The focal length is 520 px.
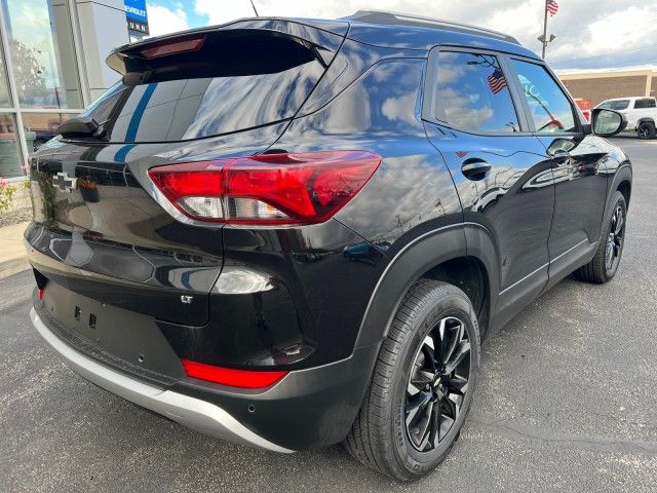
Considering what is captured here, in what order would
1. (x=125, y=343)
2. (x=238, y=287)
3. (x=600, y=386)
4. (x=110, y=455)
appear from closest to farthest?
(x=238, y=287), (x=125, y=343), (x=110, y=455), (x=600, y=386)

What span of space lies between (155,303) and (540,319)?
9.75 feet

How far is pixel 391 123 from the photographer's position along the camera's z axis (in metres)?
1.98

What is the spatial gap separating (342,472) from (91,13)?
936 centimetres

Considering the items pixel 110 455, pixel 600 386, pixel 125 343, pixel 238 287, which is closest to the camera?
pixel 238 287

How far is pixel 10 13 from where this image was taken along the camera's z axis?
26.3 feet

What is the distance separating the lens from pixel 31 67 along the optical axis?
852cm

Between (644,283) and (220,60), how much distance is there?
4.19 m

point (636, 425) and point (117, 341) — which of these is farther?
point (636, 425)

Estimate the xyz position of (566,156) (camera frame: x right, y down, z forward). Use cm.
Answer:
(146, -55, 318)

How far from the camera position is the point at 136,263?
1791 millimetres

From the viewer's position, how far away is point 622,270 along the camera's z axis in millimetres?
4914

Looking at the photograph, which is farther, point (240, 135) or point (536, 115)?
point (536, 115)

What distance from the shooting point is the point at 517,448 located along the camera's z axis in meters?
2.36

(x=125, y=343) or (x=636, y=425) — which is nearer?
(x=125, y=343)

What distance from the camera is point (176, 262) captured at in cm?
170

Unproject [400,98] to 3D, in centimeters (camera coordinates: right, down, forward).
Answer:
(29, -59, 205)

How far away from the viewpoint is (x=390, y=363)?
6.18 feet

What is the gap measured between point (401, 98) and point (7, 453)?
7.80 ft

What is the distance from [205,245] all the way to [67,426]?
160 centimetres

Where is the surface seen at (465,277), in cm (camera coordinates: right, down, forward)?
(67, 15, 251)

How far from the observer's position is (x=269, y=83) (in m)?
1.83

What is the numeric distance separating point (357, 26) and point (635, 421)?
228 cm
